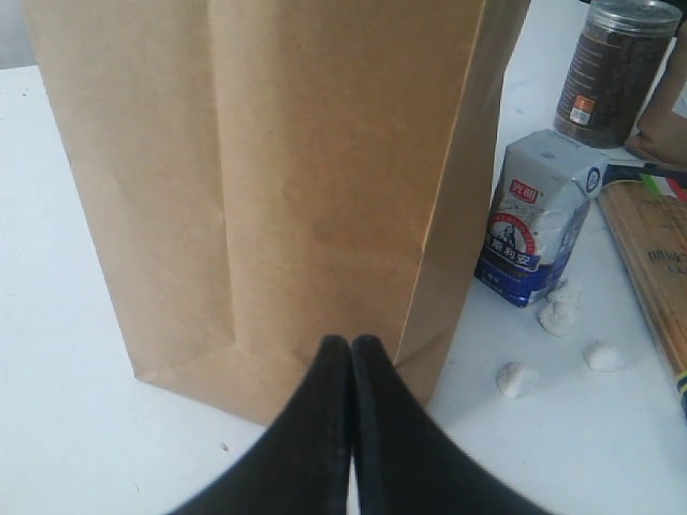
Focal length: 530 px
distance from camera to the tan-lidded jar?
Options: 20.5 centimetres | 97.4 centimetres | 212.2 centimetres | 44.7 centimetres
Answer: 44.7 centimetres
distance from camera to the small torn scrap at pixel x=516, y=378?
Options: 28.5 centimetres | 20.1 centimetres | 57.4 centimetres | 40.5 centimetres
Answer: 28.5 centimetres
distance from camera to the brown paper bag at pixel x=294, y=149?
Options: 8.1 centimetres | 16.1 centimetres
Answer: 16.1 centimetres
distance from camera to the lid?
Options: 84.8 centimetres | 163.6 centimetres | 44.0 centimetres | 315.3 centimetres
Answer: 44.0 centimetres
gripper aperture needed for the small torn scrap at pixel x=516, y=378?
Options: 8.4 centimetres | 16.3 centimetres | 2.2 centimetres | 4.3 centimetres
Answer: 2.2 centimetres
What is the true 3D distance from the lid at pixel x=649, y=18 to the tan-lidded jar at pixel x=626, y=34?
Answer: 2.1 centimetres
